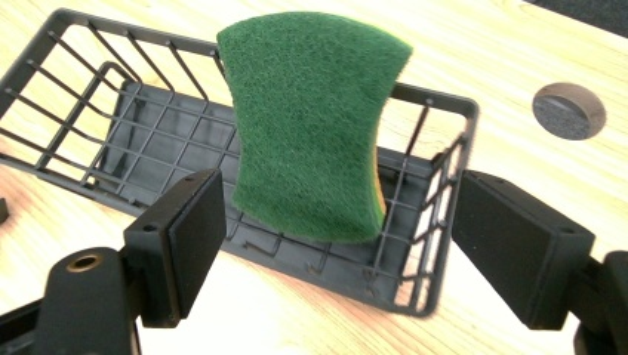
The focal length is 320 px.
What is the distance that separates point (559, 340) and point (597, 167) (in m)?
0.12

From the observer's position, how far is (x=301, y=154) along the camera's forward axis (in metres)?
0.14

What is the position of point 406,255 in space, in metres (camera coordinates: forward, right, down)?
(0.189, 0.055, 0.046)

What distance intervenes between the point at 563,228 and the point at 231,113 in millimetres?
197

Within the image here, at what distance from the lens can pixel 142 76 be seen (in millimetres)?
286

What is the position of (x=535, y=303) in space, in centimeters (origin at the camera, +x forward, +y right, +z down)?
(6.9, 4.8, 2.7)

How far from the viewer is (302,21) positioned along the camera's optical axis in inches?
4.62

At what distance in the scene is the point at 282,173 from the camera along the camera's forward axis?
0.15 metres

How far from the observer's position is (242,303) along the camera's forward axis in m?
0.21

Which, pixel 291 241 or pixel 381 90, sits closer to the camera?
pixel 381 90

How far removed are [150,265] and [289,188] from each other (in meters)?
0.09

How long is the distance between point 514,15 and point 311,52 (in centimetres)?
24.9

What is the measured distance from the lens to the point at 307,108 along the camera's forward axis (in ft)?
0.42

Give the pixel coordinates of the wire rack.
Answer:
(89,119)

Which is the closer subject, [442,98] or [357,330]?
[442,98]

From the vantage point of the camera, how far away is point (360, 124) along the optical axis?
0.412 ft

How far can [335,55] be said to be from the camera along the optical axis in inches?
4.63

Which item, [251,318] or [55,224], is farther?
[55,224]
